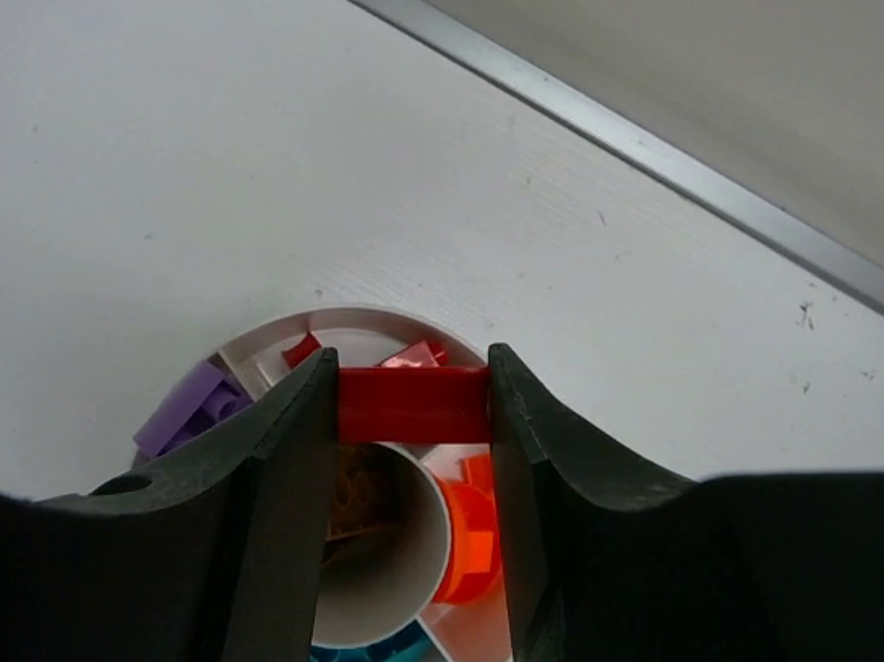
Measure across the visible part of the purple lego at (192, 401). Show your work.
Physical size: about 3.6 cm
Opposite edges: (134, 436), (232, 379)
Apparent size = sqrt((232 - 134)^2 + (436 - 379)^2) = 113 px
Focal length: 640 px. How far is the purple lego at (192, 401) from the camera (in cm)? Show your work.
Distance from the camera = focal length * physical size / apparent size = 640 * 3.6 / 113 = 20.4 cm
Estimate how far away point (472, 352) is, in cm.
23.2
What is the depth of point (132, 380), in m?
0.299
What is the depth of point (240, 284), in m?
0.314
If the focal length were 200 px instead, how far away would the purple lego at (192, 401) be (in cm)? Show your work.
Distance from the camera = focal length * physical size / apparent size = 200 * 3.6 / 113 = 6.4 cm
